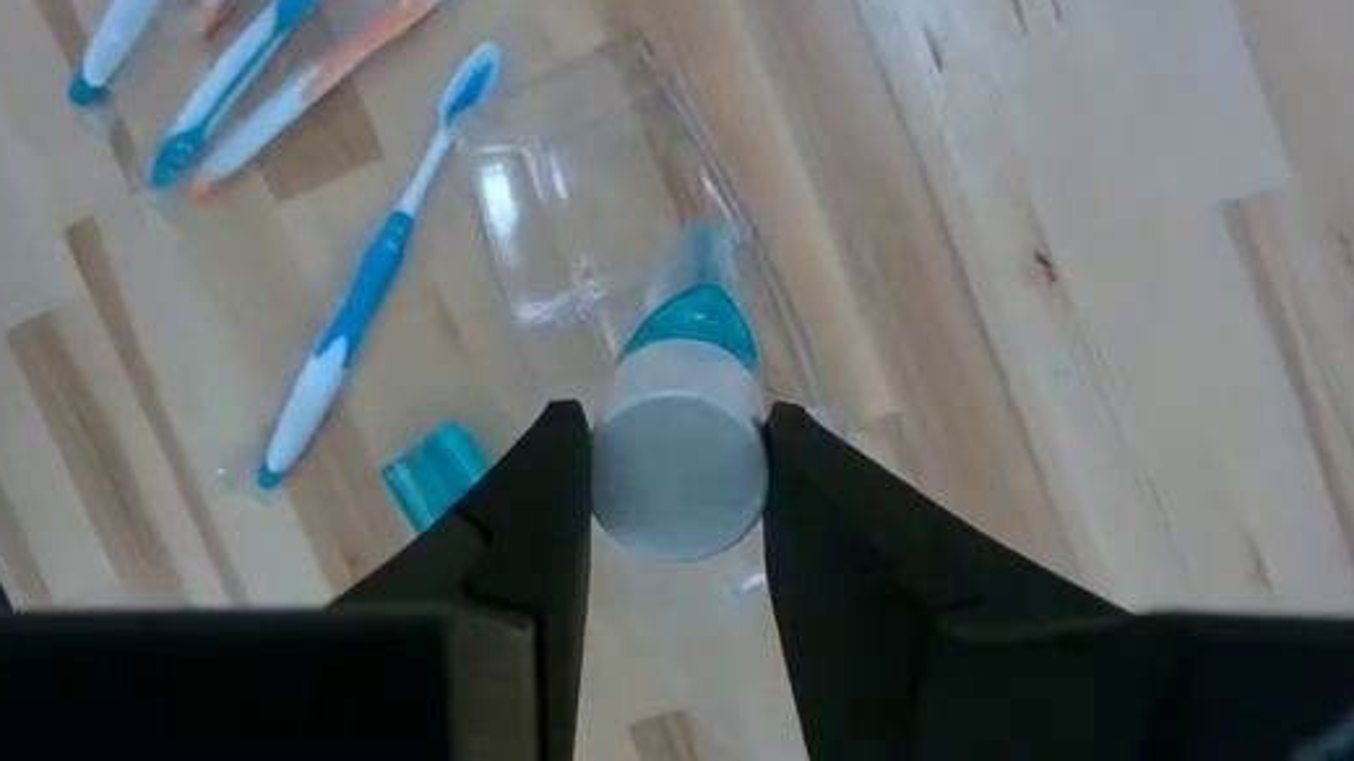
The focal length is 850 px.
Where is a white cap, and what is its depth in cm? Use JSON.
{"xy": [678, 433], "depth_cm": 9.5}
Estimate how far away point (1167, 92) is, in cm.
25.2
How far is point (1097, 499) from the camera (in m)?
0.271
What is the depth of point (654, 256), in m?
0.283
